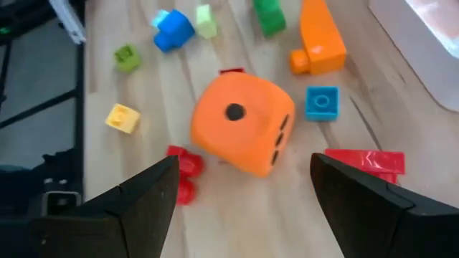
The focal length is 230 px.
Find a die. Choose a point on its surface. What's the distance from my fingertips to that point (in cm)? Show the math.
Where the fingertips would meet: at (251, 167), depth ≈ 10.9 cm
Die: at (244, 132), depth ≈ 19.8 cm
Ahead = object depth − fingertip depth = 19.8 − 10.9 = 8.9 cm
Right of the fingertips ≈ 0.3 cm
Down from the fingertips ≈ -1.4 cm
Total distance = √(ahead² + right² + down²) = √(8.9² + 0.3² + (-1.4)²) = 9.0 cm
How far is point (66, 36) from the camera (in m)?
0.459
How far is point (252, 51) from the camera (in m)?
0.317
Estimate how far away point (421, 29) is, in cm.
21.1
